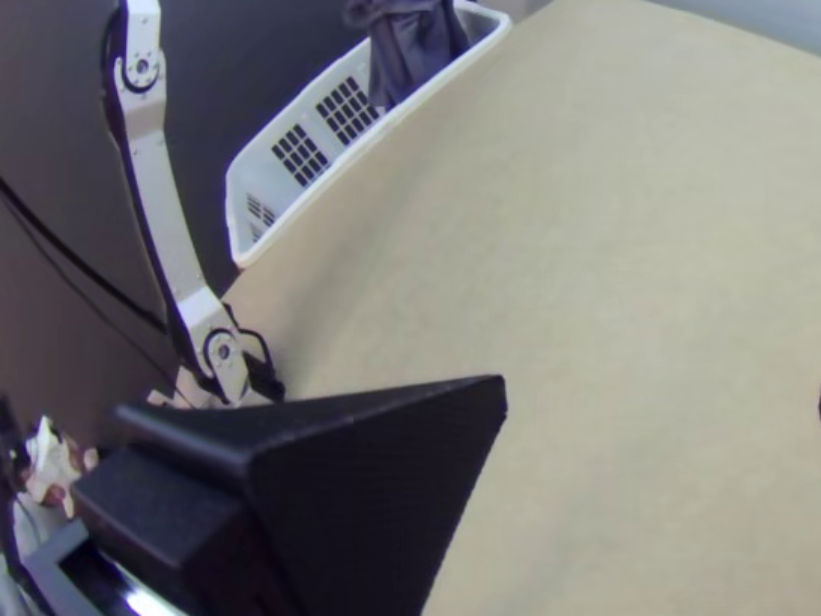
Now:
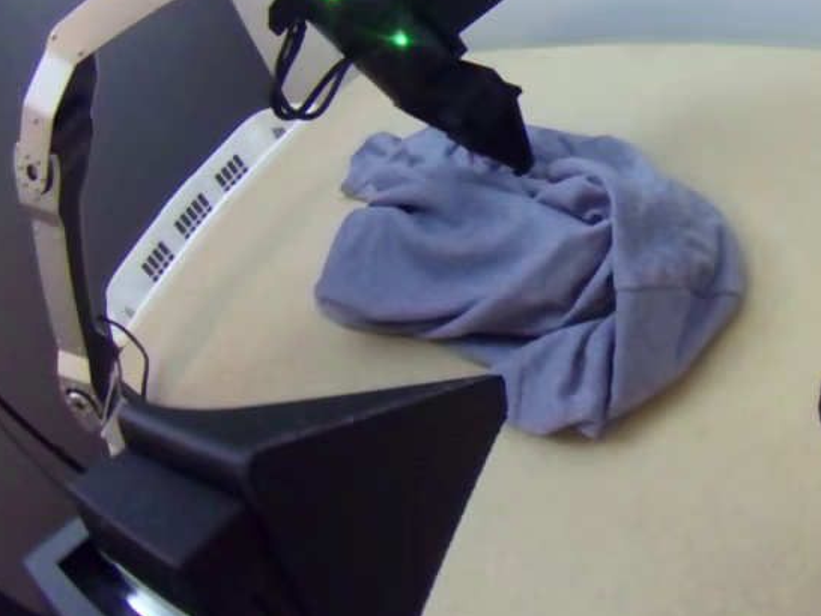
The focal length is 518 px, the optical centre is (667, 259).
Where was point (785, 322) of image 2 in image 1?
out of view
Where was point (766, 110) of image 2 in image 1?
out of view
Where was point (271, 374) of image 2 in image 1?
hidden
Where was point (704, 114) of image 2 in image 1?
out of view
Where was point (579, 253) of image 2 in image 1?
out of view
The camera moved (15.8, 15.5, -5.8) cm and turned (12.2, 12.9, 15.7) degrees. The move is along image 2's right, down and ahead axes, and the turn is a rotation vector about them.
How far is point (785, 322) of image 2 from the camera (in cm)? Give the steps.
Same point in image 1: out of view, so can't triangulate
Depth by eye ≈ 28.6 cm
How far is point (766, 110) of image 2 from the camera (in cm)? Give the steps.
Same point in image 1: out of view, so can't triangulate
Depth by eye ≈ 42.7 cm
